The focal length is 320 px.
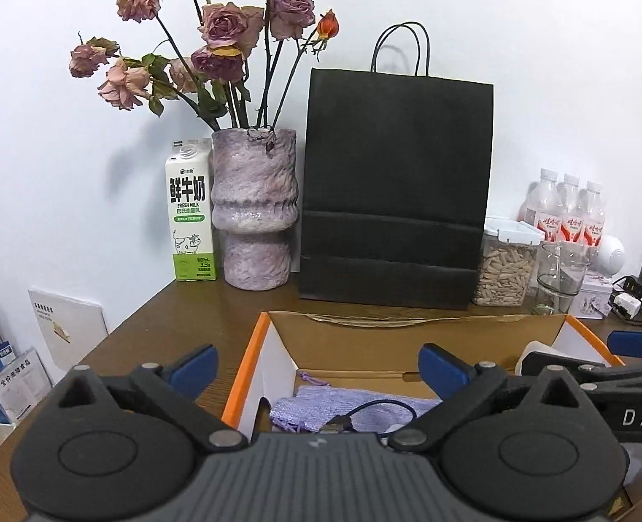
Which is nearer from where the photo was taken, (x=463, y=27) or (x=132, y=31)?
(x=463, y=27)

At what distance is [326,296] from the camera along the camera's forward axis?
0.45m

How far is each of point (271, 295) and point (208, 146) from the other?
256mm

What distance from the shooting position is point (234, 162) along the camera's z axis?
0.40 meters

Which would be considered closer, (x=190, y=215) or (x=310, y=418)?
(x=310, y=418)

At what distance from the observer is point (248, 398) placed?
0.18 meters

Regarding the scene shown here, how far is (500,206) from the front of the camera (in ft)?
1.60

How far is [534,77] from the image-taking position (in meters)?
0.40

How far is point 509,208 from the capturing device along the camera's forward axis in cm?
48.5

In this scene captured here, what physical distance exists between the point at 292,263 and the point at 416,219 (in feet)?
0.72

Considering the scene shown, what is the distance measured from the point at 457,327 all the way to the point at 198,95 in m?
0.43

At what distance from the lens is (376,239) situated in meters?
0.42

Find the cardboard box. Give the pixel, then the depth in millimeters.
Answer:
(406, 336), 278 millimeters

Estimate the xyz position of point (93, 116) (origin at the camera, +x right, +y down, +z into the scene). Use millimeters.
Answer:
(-515, -334, 522)

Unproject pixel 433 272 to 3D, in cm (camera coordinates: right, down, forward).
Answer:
(15.7, 1.5, 42.2)

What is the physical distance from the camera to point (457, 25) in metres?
0.39

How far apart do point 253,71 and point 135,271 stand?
49.8 cm

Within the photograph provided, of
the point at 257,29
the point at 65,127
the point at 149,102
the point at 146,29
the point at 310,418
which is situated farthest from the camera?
the point at 65,127
